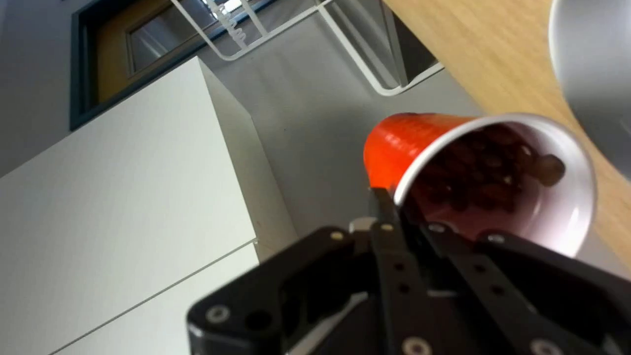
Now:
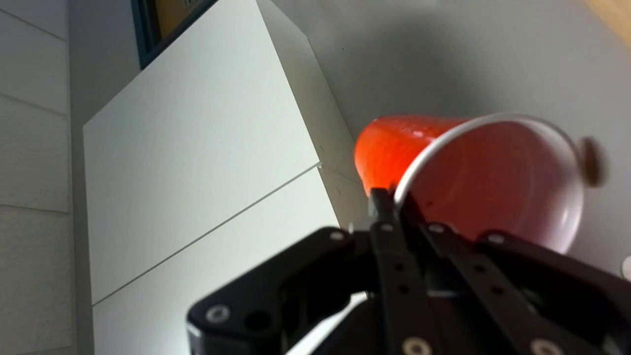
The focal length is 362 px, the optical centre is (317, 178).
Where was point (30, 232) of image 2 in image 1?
out of view
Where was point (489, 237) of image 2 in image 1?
on the gripper
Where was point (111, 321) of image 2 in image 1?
out of view
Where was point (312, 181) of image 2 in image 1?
[247, 257]
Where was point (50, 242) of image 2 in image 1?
out of view
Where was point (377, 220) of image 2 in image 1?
on the gripper
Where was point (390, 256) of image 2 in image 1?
on the gripper
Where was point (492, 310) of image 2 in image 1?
on the gripper
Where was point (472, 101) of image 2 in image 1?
hidden
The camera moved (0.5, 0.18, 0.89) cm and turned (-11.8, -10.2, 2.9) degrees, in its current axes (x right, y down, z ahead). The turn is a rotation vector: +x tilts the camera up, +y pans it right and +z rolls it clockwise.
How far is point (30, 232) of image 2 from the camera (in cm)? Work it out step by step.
Match in image 1: out of view, so can't triangulate
Depth: about 125.9 cm
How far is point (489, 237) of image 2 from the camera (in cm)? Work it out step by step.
Match in image 1: it moves with the camera, so can't triangulate
Depth: about 12.0 cm
